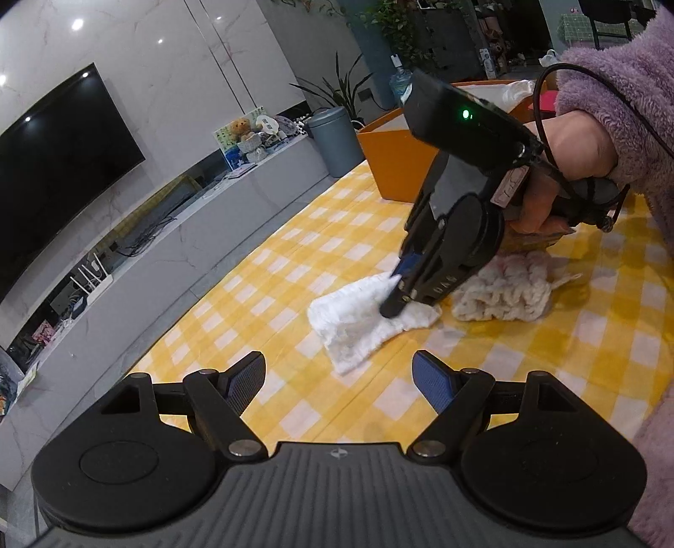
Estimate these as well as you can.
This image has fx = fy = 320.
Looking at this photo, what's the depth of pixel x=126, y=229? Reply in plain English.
144.6 cm.
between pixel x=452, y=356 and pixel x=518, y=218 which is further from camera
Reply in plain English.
The more distant is pixel x=452, y=356.
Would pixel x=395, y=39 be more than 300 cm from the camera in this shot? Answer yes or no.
No.
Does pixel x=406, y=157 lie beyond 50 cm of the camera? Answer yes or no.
No.
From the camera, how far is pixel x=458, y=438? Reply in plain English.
Roughly 6.1 cm from the viewpoint.
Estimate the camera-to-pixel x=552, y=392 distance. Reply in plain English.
Estimated at 7.1 cm.
